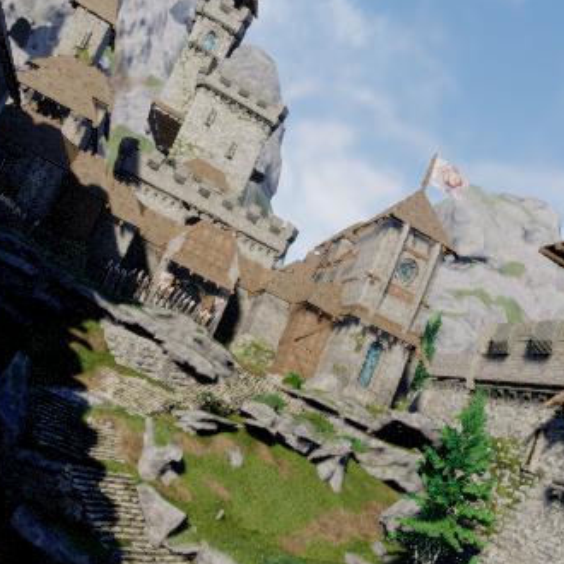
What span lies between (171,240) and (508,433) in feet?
98.2

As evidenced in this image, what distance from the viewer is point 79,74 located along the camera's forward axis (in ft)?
160

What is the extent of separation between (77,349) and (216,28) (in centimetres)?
5493

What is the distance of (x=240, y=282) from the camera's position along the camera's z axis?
1985 inches

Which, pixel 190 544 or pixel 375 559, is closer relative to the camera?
pixel 190 544

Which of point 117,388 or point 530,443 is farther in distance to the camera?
point 117,388

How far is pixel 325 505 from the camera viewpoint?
31.1 meters

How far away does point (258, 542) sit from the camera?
25.7m

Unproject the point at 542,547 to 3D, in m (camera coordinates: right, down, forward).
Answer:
(11.47, 11.76, 22.84)

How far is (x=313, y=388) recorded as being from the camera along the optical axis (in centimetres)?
4220

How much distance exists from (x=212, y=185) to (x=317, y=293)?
872 inches

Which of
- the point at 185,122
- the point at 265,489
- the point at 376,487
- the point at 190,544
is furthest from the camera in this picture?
the point at 185,122

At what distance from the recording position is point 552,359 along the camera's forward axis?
2728 centimetres

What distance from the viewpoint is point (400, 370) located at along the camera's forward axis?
45095 mm

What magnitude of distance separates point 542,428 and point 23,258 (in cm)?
2781

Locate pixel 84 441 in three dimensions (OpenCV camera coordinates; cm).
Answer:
(-969, 793, 2594)

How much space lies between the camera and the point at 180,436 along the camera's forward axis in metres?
29.4

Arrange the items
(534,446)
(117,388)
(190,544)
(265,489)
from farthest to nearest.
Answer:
(117,388), (265,489), (534,446), (190,544)

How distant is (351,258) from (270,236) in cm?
1659

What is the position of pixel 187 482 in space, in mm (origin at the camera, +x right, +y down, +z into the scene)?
(-4884, 10384, 26908)

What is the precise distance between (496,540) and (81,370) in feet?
80.6

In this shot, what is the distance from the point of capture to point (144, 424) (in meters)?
28.7

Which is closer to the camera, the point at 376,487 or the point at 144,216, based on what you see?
the point at 376,487
